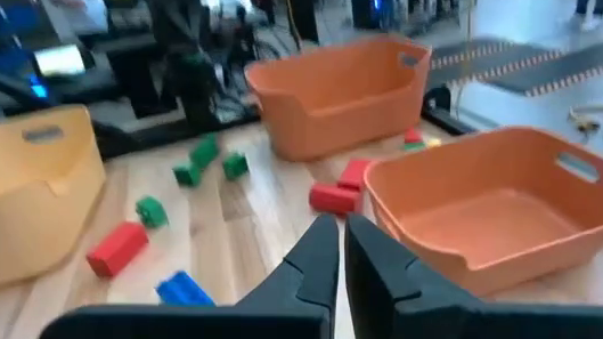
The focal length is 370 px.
<question>Which way does the green brick seen at (149, 209) have to go in the picture to reach the blue block seen at (179, 291)? Up or down?</question>
<answer>down</answer>
<question>As seen in the picture, which way should the gripper move horizontally to make room between itself and the blue block seen at (179, 291)?</question>
<answer>right</answer>
<question>State whether the green brick seen at (149, 209) appears to the right or left of the fingertips in the image.</question>
<answer>left</answer>
